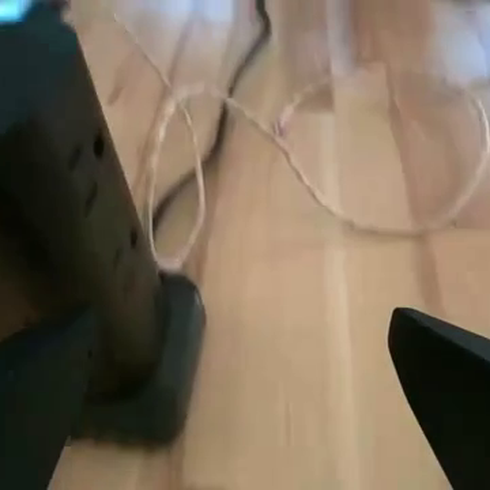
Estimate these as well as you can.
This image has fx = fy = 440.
Question: To get the tool pointing straight at the tower located at (x=11, y=204), which way do I go and by how much?
[1] left 0.05 m and down 0.03 m
[2] left 0.05 m and up 0.03 m
[3] right 0.05 m and up 0.03 m
[4] right 0.05 m and down 0.03 m
Answer: [2] left 0.05 m and up 0.03 m

